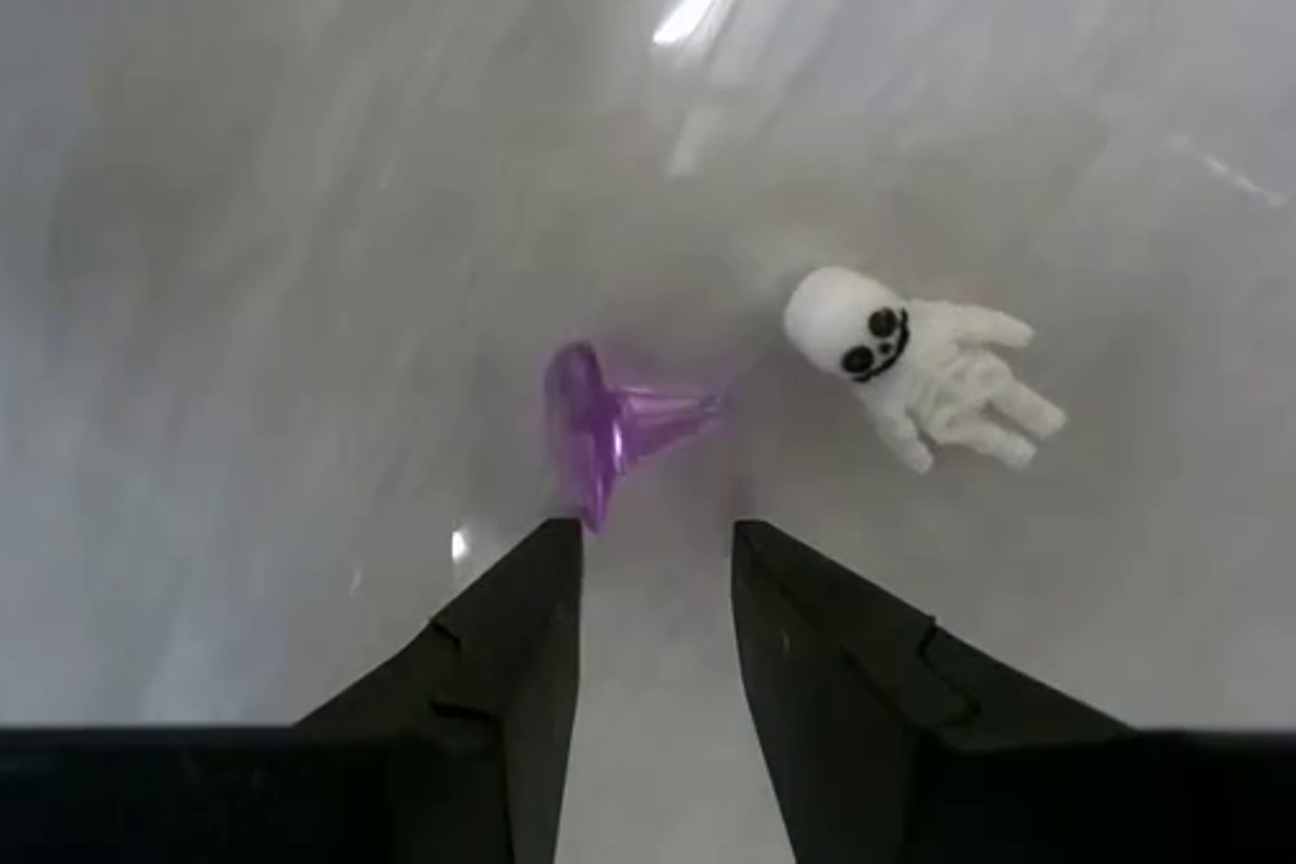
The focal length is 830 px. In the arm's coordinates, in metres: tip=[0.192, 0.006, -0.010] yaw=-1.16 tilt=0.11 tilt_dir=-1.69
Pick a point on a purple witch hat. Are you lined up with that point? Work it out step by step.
Purple witch hat: pixel (612, 420)
Going straight down, the gripper lands at: (657, 553)
Offset right in the image ≈ -0.006 m
Offset up in the image ≈ 0.020 m
Image right, in the arm's axes = (cos(yaw), sin(yaw)) = (cos(-1.16), sin(-1.16)) = (0.399, -0.917)
Image up, in the arm's axes = (-sin(yaw), cos(yaw)) = (0.917, 0.399)
Move = offset right · image right + offset up · image up = -0.006 · (0.399, -0.917) + 0.020 · (0.917, 0.399) = (0.016, 0.013) m
New position = tip + move = (0.192, 0.006) + (0.016, 0.013) = (0.208, 0.019) m
Distance to move = √(0.016² + 0.013²) = 0.021 m
Lined up (within 0.02 m)? 0.021 ≥ 0.02, so no
